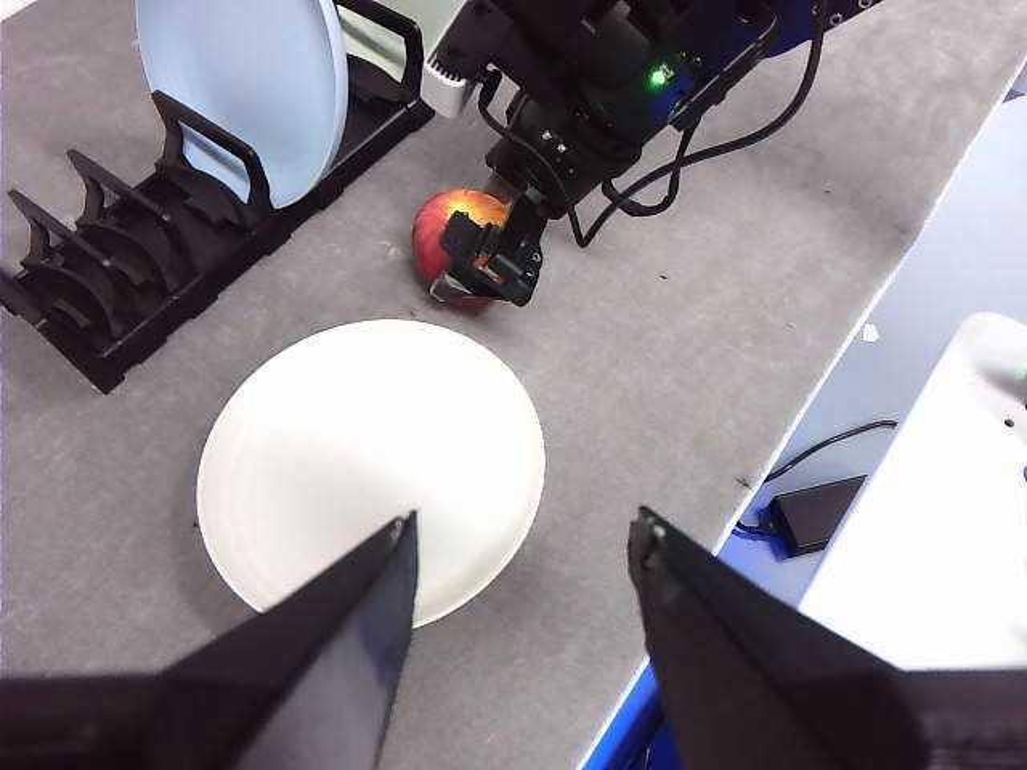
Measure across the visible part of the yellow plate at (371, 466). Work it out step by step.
Physical size ≈ 20.4 cm
Edges: (202, 452), (543, 487)
Size in pixels = sqrt((543 - 202)^2 + (487 - 452)^2) = 343 px
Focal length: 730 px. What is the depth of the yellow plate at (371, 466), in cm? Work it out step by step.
Distance = focal length * physical size / size in pixels = 730 * 20.4 / 343 = 43.4 cm
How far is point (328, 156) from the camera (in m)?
0.493
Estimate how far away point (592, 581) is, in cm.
42.0
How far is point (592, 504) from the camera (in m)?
0.443
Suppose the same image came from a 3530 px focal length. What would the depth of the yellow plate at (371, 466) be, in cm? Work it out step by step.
Distance = focal length * physical size / size in pixels = 3530 * 20.4 / 343 = 209.9 cm
